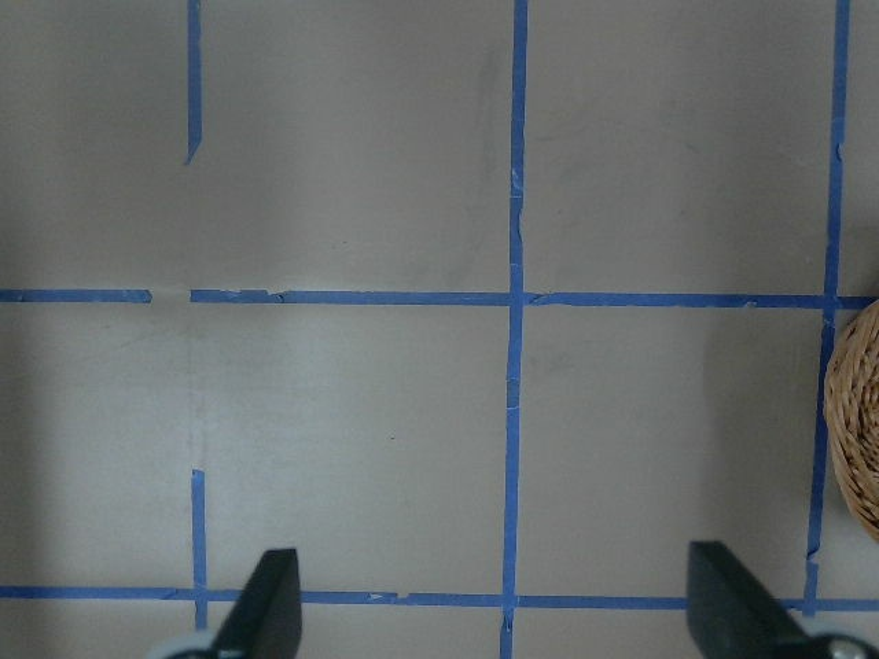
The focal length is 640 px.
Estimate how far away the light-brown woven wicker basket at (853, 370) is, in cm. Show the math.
Physical size ≈ 13.0 cm
Edge pixels: (851, 323), (851, 512)
Size in pixels = 512 − 323 = 189 px
Depth = focal length × physical size / size in pixels = 640 × 13.0 / 189 = 44.0 cm
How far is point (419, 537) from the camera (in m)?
0.502
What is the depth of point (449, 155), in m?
0.478
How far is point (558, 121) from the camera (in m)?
0.475
